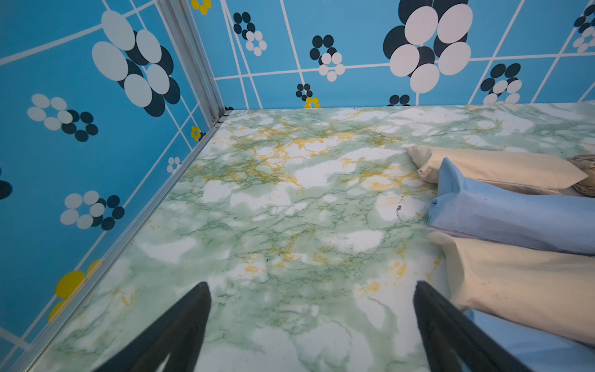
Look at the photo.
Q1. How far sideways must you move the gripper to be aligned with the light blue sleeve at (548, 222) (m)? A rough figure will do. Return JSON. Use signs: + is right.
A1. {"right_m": 0.21}

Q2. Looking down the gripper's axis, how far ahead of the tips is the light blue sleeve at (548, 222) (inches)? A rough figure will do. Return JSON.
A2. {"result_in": 3}

